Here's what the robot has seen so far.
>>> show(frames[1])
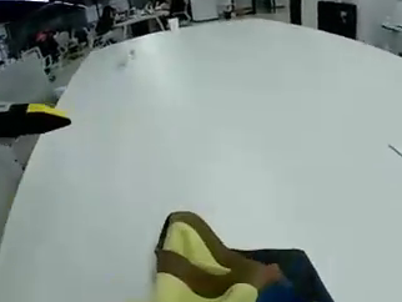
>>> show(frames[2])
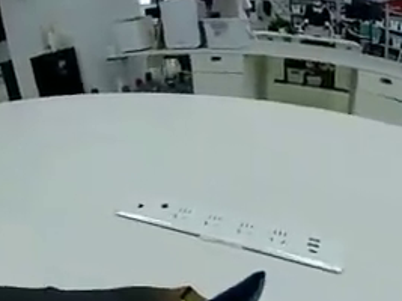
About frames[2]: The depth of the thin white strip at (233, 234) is 0.37 metres.
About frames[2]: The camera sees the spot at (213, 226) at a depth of 0.38 metres.
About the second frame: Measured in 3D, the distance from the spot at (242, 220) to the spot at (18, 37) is 3.13 metres.
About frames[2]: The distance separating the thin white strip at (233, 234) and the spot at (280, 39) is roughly 4.84 metres.
